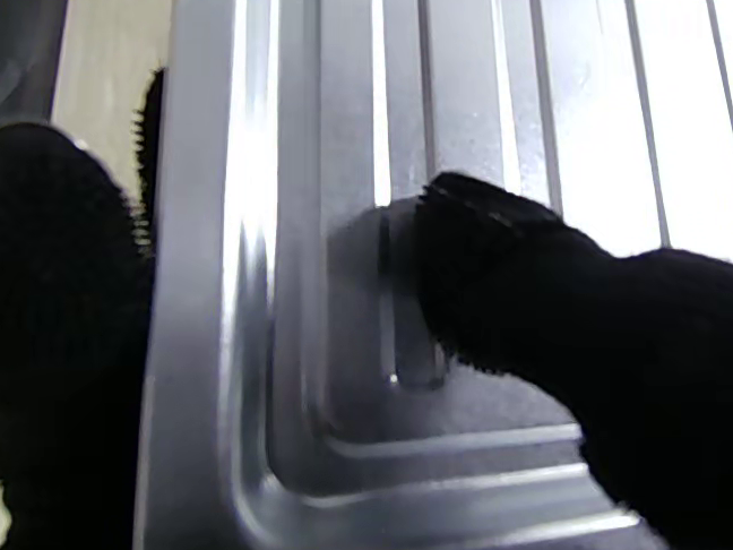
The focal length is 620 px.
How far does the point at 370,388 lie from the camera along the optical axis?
0.11 metres

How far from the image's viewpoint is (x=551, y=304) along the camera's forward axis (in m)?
0.08

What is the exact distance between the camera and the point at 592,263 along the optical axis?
0.248ft

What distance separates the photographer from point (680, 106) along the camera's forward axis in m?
0.14

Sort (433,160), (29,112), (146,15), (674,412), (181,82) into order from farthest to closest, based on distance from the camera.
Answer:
(146,15) > (29,112) > (433,160) > (181,82) > (674,412)

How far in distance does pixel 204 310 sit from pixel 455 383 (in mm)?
45

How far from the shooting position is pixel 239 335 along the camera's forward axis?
0.10 meters

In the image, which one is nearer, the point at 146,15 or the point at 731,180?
the point at 731,180

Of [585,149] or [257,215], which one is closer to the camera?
[257,215]

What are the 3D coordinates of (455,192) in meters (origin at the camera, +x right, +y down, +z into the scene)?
(0.015, -0.014, 0.103)

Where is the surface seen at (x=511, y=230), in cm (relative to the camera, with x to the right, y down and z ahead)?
(2.1, -0.6, 8.7)

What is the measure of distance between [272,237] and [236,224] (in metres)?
0.01

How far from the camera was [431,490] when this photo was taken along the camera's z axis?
0.344 feet

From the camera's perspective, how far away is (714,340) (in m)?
0.06

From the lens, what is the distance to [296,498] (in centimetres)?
9.8

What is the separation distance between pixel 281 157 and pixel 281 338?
32 mm

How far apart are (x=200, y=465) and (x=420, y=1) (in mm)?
102

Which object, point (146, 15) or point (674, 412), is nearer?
point (674, 412)

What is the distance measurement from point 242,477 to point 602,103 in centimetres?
10.7

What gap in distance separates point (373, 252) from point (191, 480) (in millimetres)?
48

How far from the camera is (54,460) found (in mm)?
80

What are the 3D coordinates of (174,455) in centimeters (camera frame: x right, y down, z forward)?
(-2.4, 2.3, 8.6)

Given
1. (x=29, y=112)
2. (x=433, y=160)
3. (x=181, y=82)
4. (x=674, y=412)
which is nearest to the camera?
(x=674, y=412)
